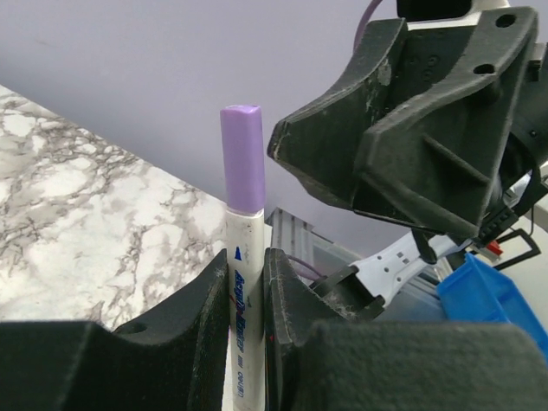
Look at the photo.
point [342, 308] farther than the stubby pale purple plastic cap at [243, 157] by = 12 inches
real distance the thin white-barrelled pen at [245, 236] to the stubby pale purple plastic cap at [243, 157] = 1 inch
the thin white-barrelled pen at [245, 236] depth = 5 inches
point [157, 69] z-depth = 24 inches
